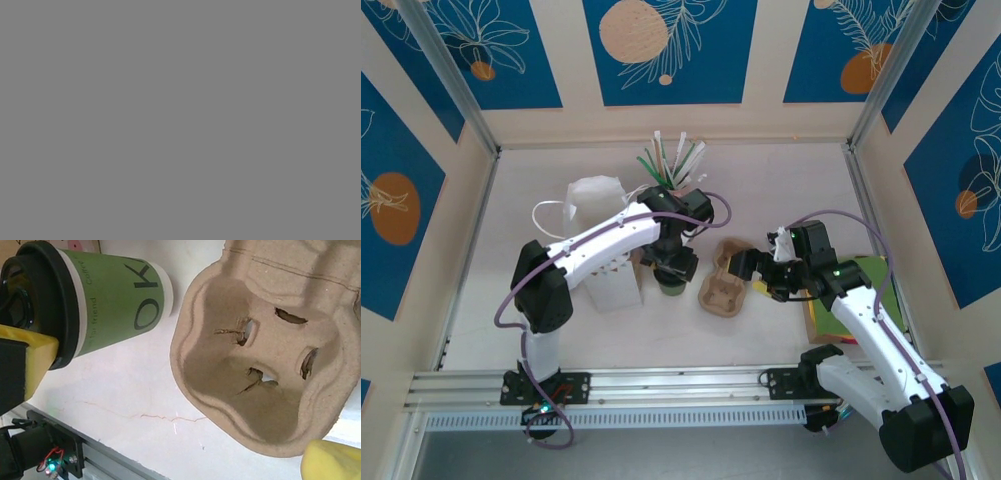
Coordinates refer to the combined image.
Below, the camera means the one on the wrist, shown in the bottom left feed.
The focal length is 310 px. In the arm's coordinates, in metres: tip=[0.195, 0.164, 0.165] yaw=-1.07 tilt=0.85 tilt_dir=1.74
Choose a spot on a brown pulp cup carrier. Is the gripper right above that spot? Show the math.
Brown pulp cup carrier: at (272, 353)
Spot straight below the gripper: (305, 374)
Error right in the image: about -0.031 m
Error up in the image: about 0.002 m
Image right, in the arm's axes = (cos(yaw), sin(yaw)) = (cos(-1.07), sin(-1.07)) = (0.480, -0.877)
Image up, in the arm's axes = (-sin(yaw), cos(yaw)) = (0.877, 0.480)
Move = error right * image right + error up * image up = -0.031 * (0.480, -0.877) + 0.002 * (0.877, 0.480) = (-0.013, 0.028) m
New position = tip + move = (0.195, 0.164) + (-0.013, 0.028) = (0.182, 0.192) m
Length of the move = sqrt((-0.013)^2 + 0.028^2) = 0.031 m
Lined up (within 0.02 m)? 0.031 >= 0.02, so no
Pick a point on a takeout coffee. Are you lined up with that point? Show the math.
Takeout coffee: at (116, 306)
Spot straight below the gripper: (305, 374)
Error right in the image: about -0.112 m
Error up in the image: about 0.032 m
Image right, in the arm's axes = (cos(yaw), sin(yaw)) = (cos(-1.07), sin(-1.07)) = (0.480, -0.877)
Image up, in the arm's axes = (-sin(yaw), cos(yaw)) = (0.877, 0.480)
Move = error right * image right + error up * image up = -0.112 * (0.480, -0.877) + 0.032 * (0.877, 0.480) = (-0.026, 0.114) m
New position = tip + move = (0.195, 0.164) + (-0.026, 0.114) = (0.169, 0.278) m
Length of the move = sqrt((-0.026)^2 + 0.114^2) = 0.117 m
Lined up (within 0.02 m)? 0.117 >= 0.02, so no
